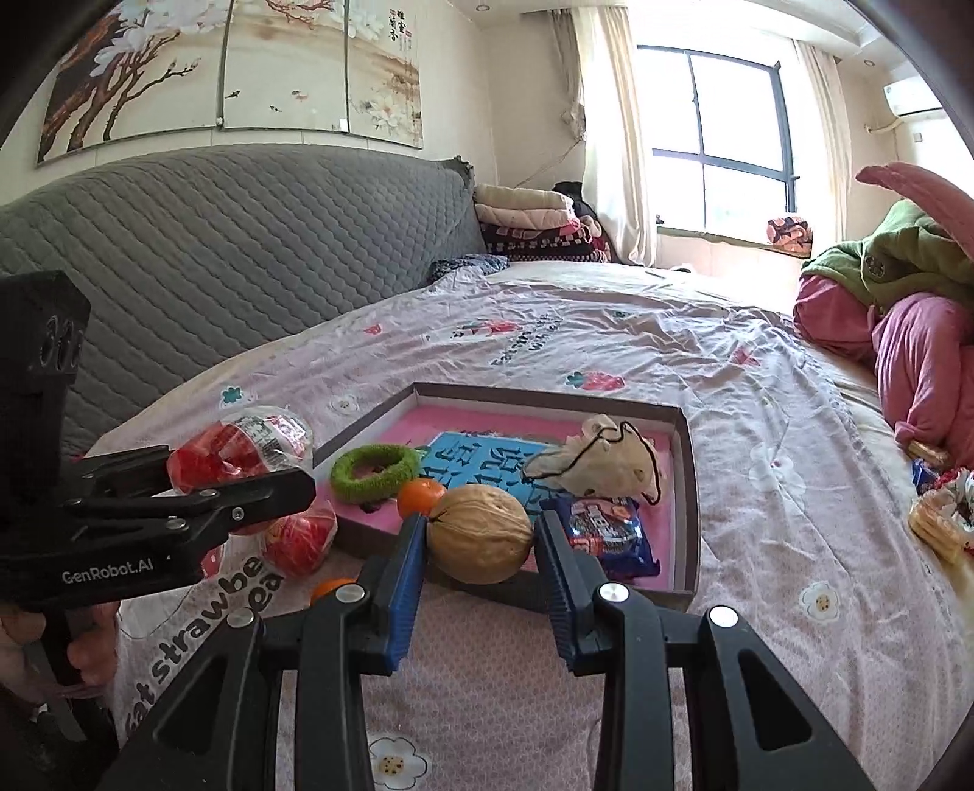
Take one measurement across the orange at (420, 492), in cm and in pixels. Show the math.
True size ≈ 3.4 cm
Endpoints: (402, 517), (431, 479)
Size in pixels = √((431 − 402)² + (517 − 479)²) = 48 px
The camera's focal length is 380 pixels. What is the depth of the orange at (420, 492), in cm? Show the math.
Distance = focal length × true size ÷ size in pixels = 380 × 3.4 ÷ 48 = 26.9 cm
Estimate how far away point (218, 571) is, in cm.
21.3
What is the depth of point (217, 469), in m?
0.12
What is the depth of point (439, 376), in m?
0.51
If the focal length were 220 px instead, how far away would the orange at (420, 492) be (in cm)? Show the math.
Distance = focal length × true size ÷ size in pixels = 220 × 3.4 ÷ 48 = 15.6 cm
